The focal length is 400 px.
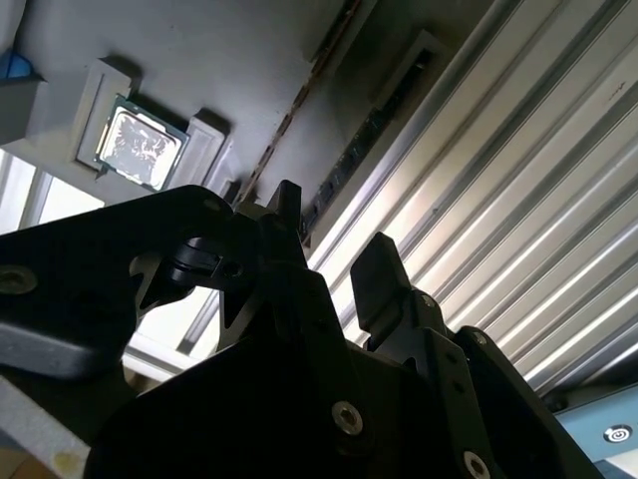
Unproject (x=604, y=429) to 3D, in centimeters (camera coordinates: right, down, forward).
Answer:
(19.0, 12.6, 25.9)

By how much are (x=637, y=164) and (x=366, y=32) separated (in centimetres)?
16.2

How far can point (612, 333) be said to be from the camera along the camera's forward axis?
26.4cm

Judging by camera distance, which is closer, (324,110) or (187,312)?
(324,110)

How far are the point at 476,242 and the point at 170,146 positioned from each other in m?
0.177

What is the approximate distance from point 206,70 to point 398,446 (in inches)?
6.93

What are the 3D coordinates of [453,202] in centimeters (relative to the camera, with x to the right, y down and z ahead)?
(7.6, -2.1, 22.2)

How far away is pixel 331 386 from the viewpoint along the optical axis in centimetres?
6.7

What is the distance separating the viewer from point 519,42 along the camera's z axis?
0.601 feet

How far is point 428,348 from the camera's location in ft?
0.298

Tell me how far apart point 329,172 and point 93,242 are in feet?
0.471

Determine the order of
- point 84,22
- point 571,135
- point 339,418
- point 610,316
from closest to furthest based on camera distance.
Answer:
point 339,418
point 84,22
point 571,135
point 610,316

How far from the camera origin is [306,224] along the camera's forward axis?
0.697ft

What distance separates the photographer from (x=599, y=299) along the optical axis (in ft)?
0.823

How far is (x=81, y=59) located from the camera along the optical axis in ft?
0.596

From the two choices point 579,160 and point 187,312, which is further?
point 187,312

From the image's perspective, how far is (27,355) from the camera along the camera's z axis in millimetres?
59
